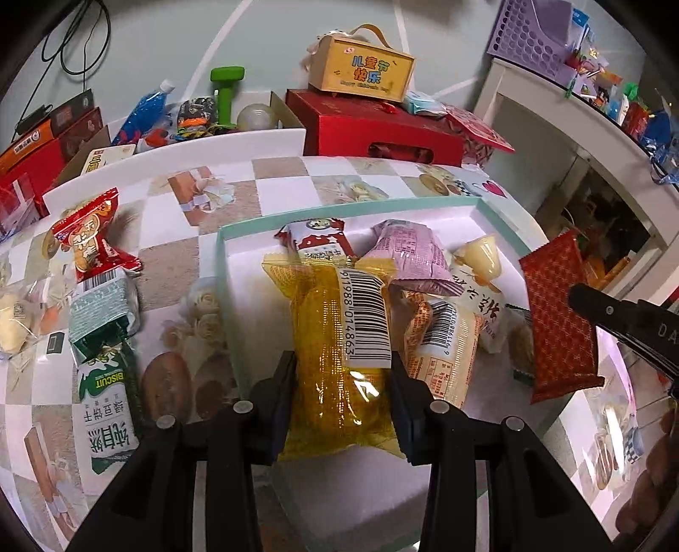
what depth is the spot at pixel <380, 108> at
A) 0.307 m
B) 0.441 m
B
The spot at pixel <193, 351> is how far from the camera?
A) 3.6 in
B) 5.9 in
B
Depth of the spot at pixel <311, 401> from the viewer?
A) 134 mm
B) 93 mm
B
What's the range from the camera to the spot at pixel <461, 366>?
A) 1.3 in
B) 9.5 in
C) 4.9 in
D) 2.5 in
C
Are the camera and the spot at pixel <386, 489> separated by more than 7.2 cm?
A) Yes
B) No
A
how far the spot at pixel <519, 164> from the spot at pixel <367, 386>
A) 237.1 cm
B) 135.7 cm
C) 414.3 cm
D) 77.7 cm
B
